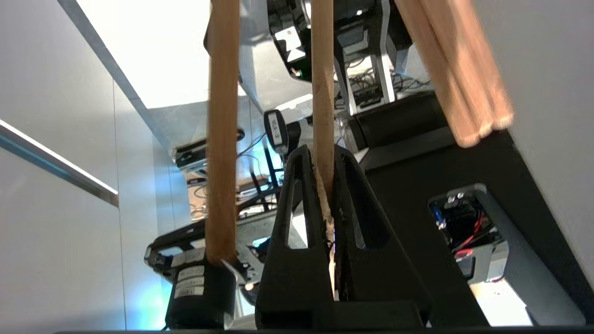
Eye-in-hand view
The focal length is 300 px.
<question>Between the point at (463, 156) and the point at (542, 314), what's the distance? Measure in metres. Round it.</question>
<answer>approx. 0.16 metres</answer>
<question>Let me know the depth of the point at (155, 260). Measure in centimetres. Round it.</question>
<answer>approx. 42 centimetres</answer>
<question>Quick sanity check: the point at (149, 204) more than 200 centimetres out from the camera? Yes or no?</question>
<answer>no</answer>
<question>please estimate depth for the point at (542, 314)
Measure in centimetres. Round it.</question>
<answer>approx. 27 centimetres</answer>
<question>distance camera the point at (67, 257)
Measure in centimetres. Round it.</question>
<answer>approx. 45 centimetres</answer>
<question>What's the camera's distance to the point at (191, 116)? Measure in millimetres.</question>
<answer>approx. 1140 millimetres</answer>
